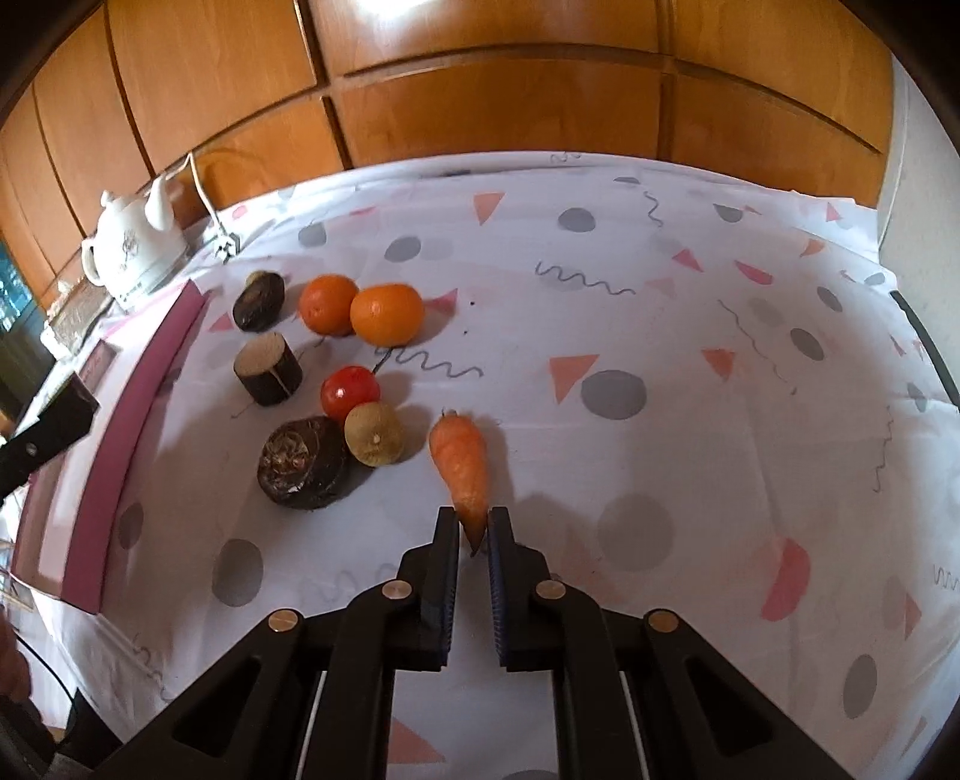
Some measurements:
camera frame is x right, y forward, z up. where is the carrot, in mm?
=> (-4, 136, -16)
Using a camera-centered coordinate system with x right, y forward, z up, where is the dark wrinkled ball, in mm?
=> (-67, 136, -18)
